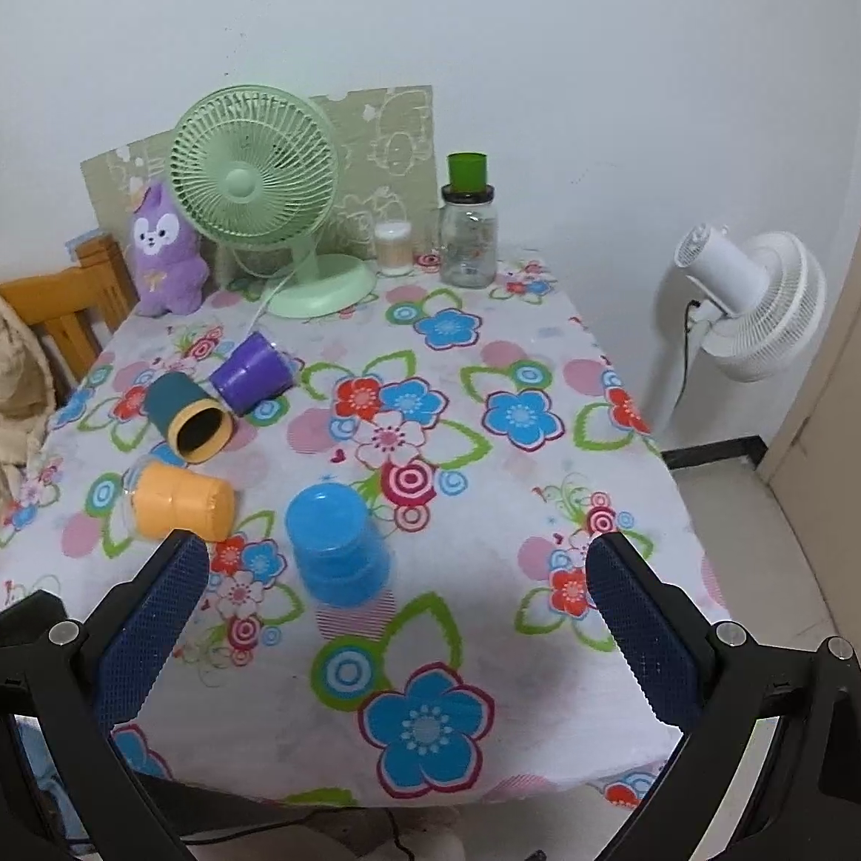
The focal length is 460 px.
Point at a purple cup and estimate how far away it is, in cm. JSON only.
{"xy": [252, 373], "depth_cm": 45.2}
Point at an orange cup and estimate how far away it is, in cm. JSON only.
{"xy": [182, 503], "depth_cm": 32.8}
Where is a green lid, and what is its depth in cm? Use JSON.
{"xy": [468, 172], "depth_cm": 53.3}
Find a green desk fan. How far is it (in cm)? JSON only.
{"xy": [260, 195], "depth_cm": 46.0}
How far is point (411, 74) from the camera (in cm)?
54.4
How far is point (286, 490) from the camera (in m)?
0.397
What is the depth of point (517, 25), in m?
0.484
